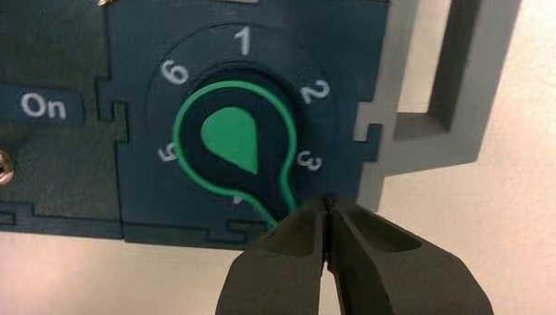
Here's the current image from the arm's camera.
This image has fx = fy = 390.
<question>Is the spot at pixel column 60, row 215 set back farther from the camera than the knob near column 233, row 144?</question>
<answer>Yes</answer>
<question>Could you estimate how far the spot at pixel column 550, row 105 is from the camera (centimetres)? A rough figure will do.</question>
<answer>23 cm</answer>
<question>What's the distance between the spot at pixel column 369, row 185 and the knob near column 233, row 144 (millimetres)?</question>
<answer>62 mm</answer>
